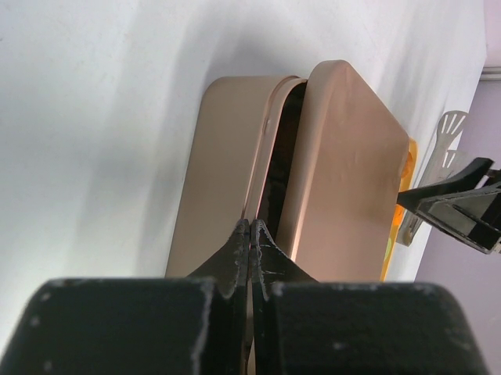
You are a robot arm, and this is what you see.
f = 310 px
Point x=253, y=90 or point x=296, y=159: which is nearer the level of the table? point x=253, y=90
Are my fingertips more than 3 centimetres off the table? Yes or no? yes
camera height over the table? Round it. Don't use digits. fifteen centimetres
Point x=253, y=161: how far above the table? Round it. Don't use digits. five centimetres
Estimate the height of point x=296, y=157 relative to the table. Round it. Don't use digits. six centimetres
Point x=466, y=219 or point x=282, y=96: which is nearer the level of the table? point x=282, y=96
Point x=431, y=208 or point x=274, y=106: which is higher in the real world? point x=431, y=208
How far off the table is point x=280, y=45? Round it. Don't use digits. zero centimetres
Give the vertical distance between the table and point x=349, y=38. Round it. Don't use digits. zero centimetres
